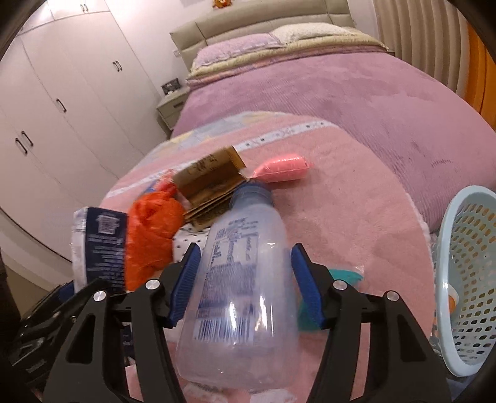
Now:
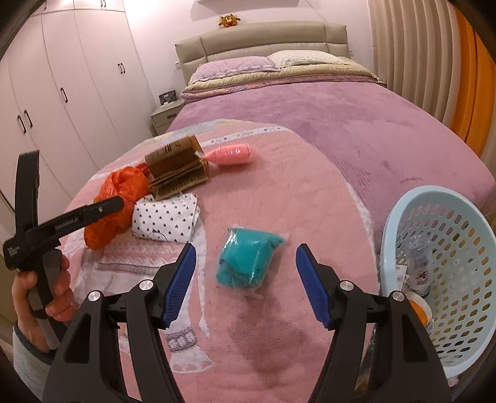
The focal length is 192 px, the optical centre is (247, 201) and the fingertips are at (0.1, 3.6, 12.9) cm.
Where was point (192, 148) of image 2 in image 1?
[232, 163]
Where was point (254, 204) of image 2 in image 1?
[320, 231]
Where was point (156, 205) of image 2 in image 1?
[202, 241]
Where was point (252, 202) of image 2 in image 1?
[318, 228]
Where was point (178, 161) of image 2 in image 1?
[215, 178]
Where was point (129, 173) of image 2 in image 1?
[157, 202]
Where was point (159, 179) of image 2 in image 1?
[197, 206]
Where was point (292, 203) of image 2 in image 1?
[362, 227]
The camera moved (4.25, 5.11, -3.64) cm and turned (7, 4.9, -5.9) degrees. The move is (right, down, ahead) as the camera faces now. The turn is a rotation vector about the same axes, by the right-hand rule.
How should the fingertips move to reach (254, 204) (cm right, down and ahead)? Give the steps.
In image 1: (320, 231)
Lens distortion: small
Corrected for the turn = (320, 231) rotated by (-7, -4.9, 5.9) degrees = (299, 261)
Shift in y = 261 - 204 = 57 px
Pixels from centre = 261 - 201 = 60 px
Depth = (focal length * move down - pixels from centre * move ahead) / shift = (192 * 5.11 - 60 * (-3.64)) / 57 = (981.12 - (-218.4)) / 57 = 1199.52 / 57 = 21.0 cm
Right of the camera = (x - centre x) * depth / focal length = (254 - 247) * 21.0 / 192 = 0.8 cm
Down from the camera = (y - centre y) * depth / focal length = (204 - 201) * 21.0 / 192 = 0.3 cm
From the fingertips = (right, down, depth) - fingertips = (0.8, 0.3, 21.0) - (0.1, 3.6, 12.9) = (0.7, -3.3, 8.1) cm
If I closed now, would that point be between the fingertips? no
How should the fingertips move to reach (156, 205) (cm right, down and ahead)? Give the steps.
In image 1: (202, 241)
Lens distortion: small
Corrected for the turn = (202, 241) rotated by (-7, -4.9, 5.9) degrees = (177, 262)
Shift in y = 262 - 205 = 57 px
Pixels from centre = 262 - 201 = 61 px
Depth = (focal length * move down - pixels from centre * move ahead) / shift = (192 * 5.11 - 61 * (-3.64)) / 57 = (981.12 - (-222.04)) / 57 = 1203.16 / 57 = 21.1 cm
Right of the camera ~ -11.0 cm
Down from the camera ~ 0.5 cm
From the fingertips = (right, down, depth) - fingertips = (-11.0, 0.5, 21.1) - (0.1, 3.6, 12.9) = (-11.1, -3.1, 8.2) cm
If I closed now, would that point be between the fingertips? no
